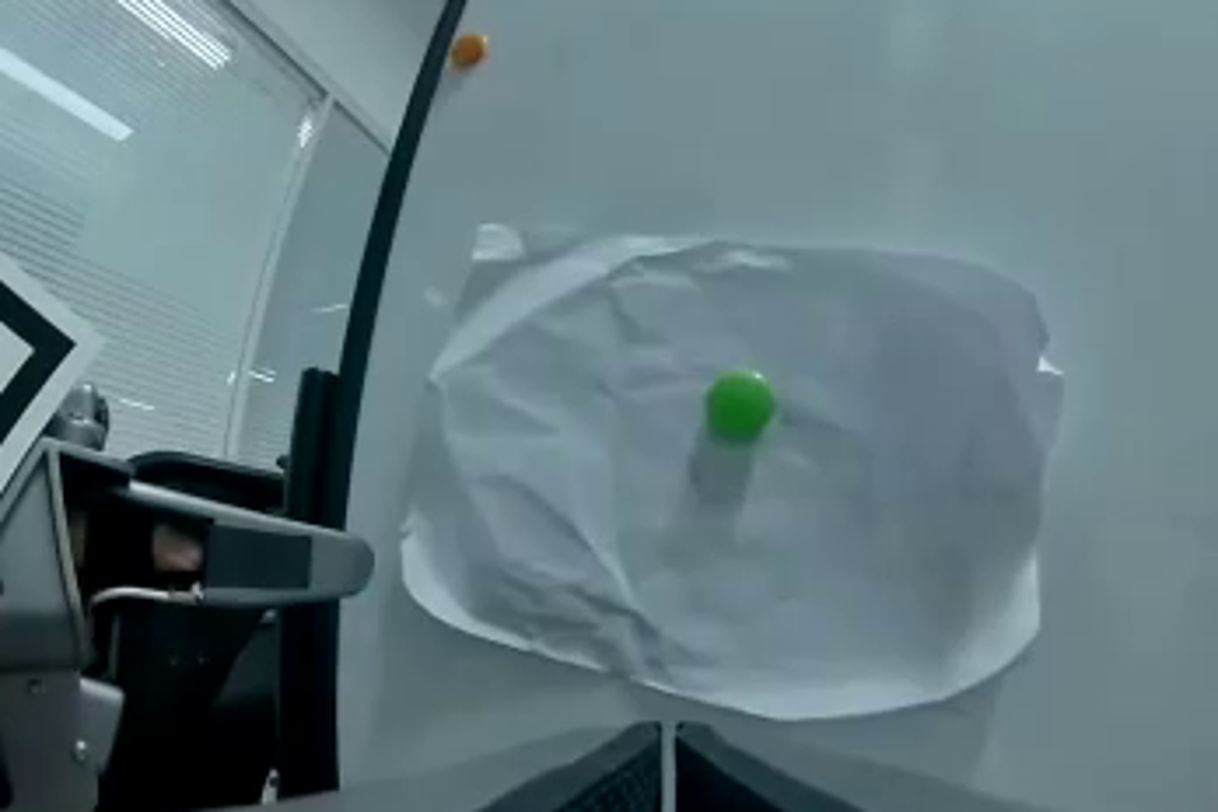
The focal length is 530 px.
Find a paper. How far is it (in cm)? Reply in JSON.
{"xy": [848, 565], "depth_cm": 21.1}
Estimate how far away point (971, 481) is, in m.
0.204
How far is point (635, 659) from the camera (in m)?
0.223
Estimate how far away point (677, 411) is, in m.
0.237
